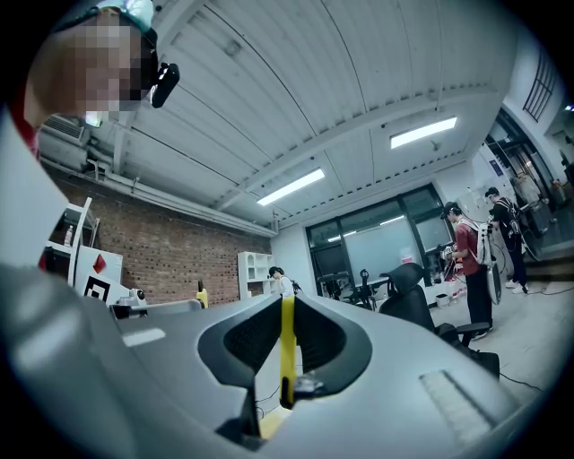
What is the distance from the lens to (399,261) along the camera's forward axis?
2.465m

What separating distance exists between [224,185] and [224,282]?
189.2cm

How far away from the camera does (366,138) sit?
162.8 centimetres

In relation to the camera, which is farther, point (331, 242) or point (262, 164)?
point (331, 242)

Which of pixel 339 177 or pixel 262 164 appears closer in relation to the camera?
pixel 262 164

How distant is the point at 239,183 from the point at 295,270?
2.483 m

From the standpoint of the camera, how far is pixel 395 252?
2.557 metres

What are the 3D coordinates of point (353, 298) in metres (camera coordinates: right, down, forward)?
(1.499, 1.675, 2.766)

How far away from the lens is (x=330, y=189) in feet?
9.249

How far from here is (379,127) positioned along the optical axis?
1440 millimetres

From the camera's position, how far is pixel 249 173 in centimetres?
207.8

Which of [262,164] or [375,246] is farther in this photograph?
[375,246]

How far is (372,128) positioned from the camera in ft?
4.804

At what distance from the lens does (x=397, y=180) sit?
2.452 m

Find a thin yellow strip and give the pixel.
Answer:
[287, 345]

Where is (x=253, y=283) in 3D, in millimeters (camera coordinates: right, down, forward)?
(-830, 1300, 2919)

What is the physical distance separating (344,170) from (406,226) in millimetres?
1971

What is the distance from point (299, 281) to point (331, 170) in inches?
105.69
